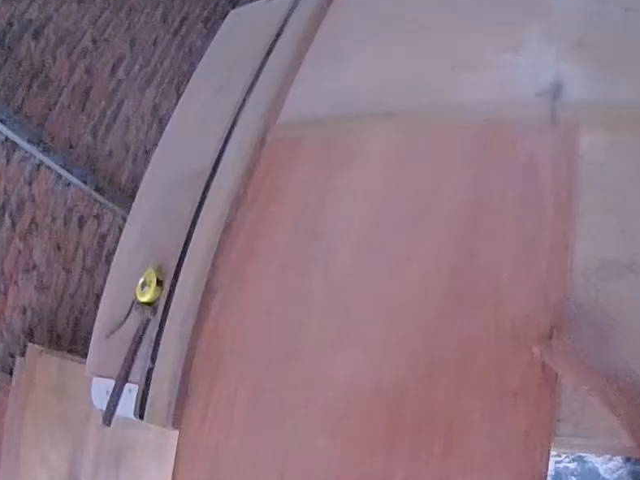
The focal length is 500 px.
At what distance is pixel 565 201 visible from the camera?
71.1cm

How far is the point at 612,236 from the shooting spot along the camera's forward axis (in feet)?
2.136

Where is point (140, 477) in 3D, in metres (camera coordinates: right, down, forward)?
(-0.729, 0.834, 1.663)

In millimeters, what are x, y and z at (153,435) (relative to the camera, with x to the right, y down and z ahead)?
(-681, 703, 1761)

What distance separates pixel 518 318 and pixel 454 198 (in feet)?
0.799

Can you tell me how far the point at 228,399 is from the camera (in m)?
0.836

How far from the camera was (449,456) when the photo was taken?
24.06 inches

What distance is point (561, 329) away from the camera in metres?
0.622

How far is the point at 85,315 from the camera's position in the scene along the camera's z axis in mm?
2017

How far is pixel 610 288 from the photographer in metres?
0.617

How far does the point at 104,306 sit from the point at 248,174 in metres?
0.473

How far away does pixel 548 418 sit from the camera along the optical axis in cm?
56.9

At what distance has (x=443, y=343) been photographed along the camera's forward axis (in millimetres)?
700

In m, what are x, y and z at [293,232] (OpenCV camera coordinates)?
(-0.051, -0.015, 0.941)
